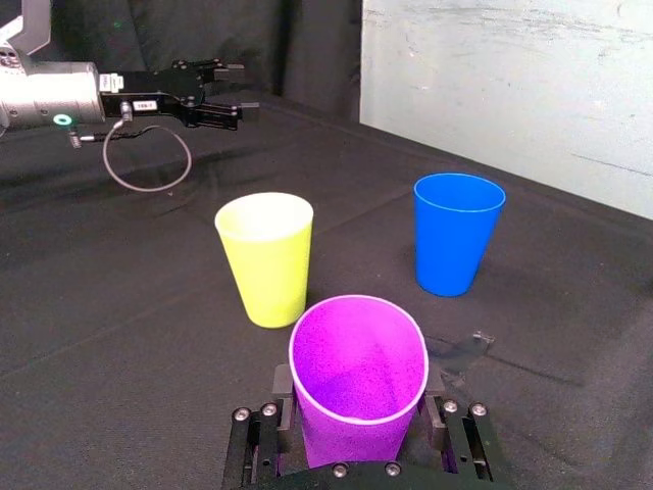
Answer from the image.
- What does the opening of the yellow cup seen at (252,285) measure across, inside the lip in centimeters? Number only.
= 6.0
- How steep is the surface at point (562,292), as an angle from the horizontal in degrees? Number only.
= 0
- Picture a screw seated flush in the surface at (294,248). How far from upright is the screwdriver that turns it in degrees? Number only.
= 83
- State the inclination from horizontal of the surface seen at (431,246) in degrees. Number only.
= 83
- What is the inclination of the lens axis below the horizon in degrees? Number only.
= 34
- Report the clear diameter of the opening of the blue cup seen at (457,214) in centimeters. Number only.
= 6.2
